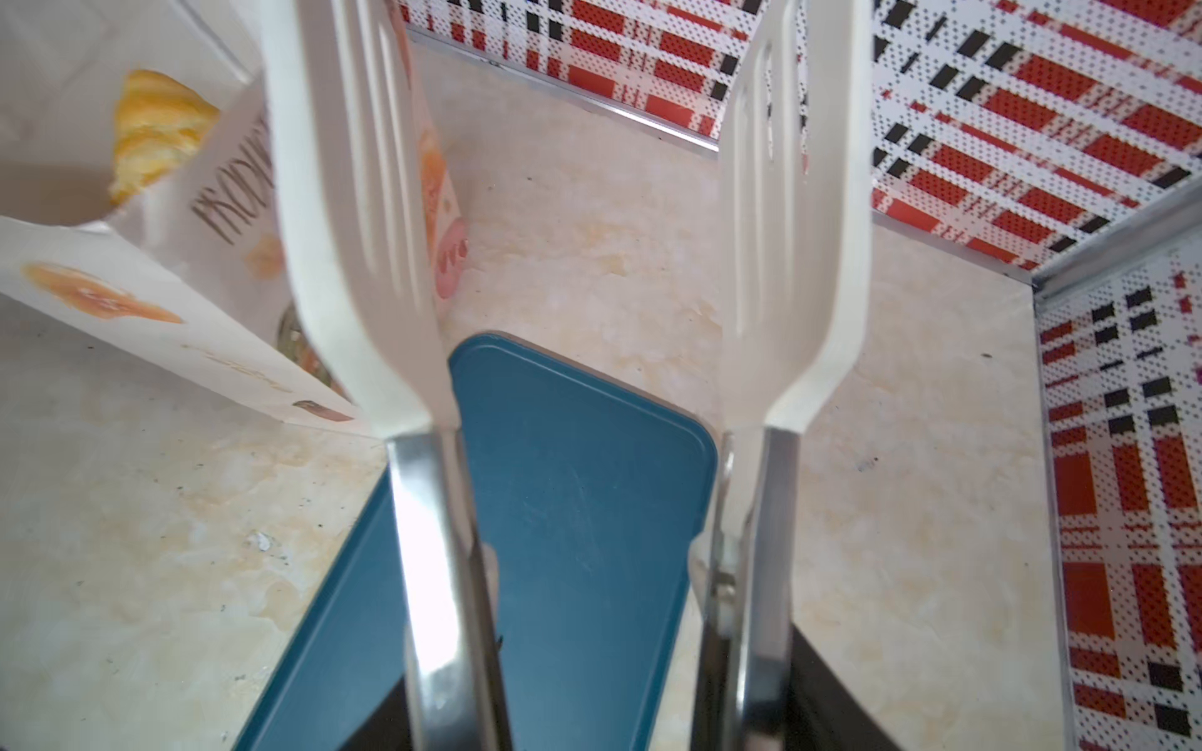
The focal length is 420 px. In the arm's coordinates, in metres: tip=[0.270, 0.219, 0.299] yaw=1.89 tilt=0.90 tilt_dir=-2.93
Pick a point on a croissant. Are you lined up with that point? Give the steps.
Croissant: pixel (155, 130)
Where the gripper would land if it went straight down: (562, 581)
Error right in the picture ≈ -0.205 m
Error up in the picture ≈ 0.186 m
Picture right, in the arm's axes = (cos(yaw), sin(yaw)) = (cos(1.89), sin(1.89)) = (-0.314, 0.949)
Picture up, in the arm's axes = (-sin(yaw), cos(yaw)) = (-0.949, -0.314)
Move = error right * picture right + error up * picture up = -0.205 * (-0.314, 0.949) + 0.186 * (-0.949, -0.314) = (-0.112, -0.253) m
Target = tip + move = (0.270, 0.219) + (-0.112, -0.253) = (0.158, -0.034) m
Distance to move = sqrt((-0.112)^2 + (-0.253)^2) = 0.277 m
Lined up (within 0.02 m)? 0.277 >= 0.02, so no
